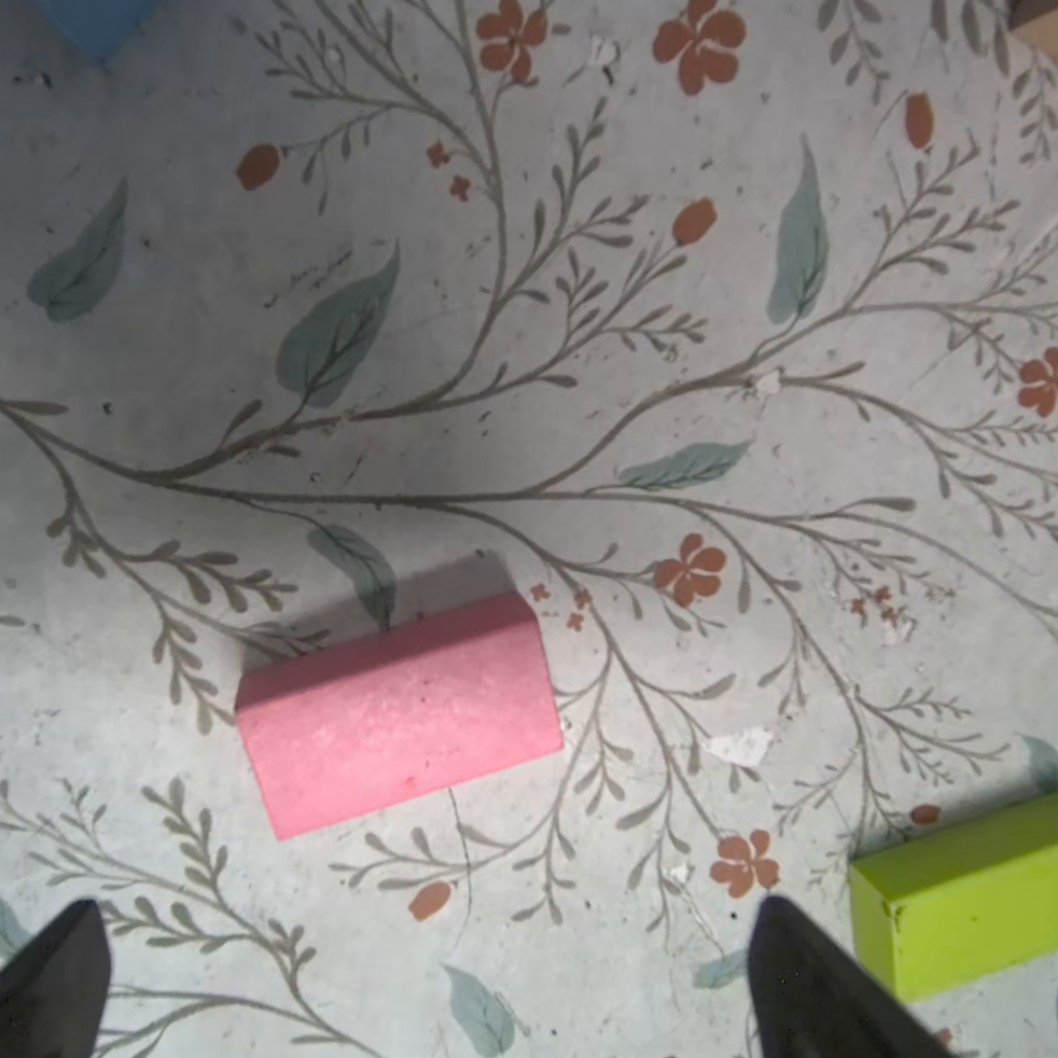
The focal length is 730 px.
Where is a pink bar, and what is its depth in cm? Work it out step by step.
Pixel: (415, 708)
Edges: (252, 760), (547, 670)
Size in the image = √((547 - 252)² + (760 - 670)²) = 308 px
Real size ≈ 5.9 cm
Depth = focal length × real size / size in the image = 730 × 5.9 / 308 = 14.0 cm
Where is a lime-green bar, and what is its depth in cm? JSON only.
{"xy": [997, 892], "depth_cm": 17.2}
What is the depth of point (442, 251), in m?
0.14
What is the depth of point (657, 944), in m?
0.18
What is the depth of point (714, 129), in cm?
13.9
